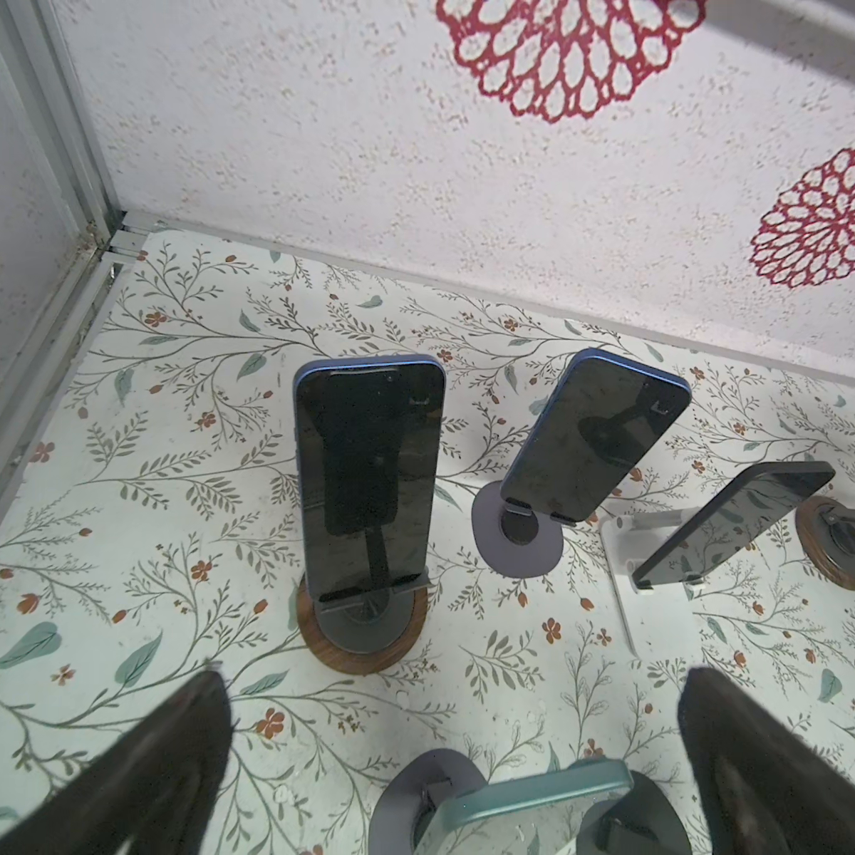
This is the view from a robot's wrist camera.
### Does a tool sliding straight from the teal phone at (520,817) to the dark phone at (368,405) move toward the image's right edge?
no

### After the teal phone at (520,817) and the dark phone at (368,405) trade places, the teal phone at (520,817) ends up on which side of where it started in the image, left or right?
left

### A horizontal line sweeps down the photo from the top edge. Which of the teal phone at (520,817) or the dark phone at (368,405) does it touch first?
the dark phone

